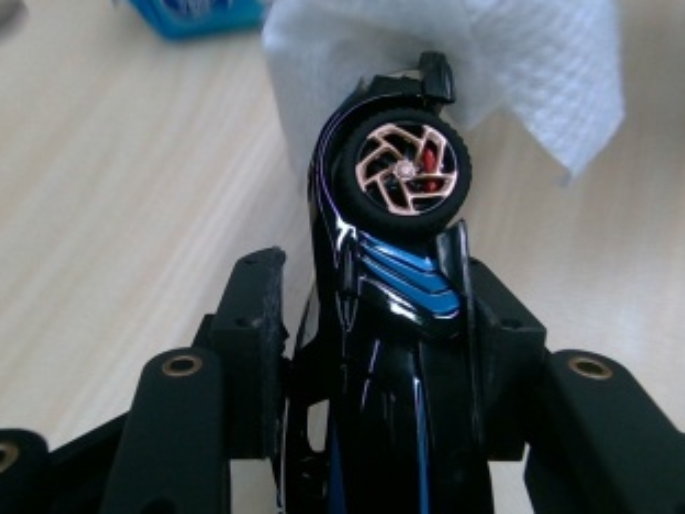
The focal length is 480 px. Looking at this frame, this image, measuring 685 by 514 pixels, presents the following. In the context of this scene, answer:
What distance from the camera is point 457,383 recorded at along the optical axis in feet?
0.252

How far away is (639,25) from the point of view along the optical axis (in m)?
0.231

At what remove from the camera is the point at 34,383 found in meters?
0.176

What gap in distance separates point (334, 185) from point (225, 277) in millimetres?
114

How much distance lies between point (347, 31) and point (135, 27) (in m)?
0.224

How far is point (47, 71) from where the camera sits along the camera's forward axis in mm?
258

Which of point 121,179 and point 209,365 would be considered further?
point 121,179

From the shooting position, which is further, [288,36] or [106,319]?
[106,319]

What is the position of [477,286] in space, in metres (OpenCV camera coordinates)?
(0.023, 0.005, 0.085)

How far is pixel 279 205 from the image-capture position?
0.203 meters

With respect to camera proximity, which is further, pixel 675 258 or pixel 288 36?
pixel 675 258

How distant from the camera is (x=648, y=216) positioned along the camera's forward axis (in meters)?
0.187

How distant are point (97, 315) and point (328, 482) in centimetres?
14.6

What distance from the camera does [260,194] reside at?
8.15 inches

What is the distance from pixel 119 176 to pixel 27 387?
0.100 meters

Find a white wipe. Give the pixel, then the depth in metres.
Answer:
(508, 58), 0.124 metres

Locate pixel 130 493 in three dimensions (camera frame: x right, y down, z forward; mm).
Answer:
(-21, 24, 47)

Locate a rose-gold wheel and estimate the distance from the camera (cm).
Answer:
[405,165], 8.8 cm

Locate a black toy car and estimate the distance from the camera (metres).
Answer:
(398,321), 0.080 metres

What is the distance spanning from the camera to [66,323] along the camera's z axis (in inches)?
7.34
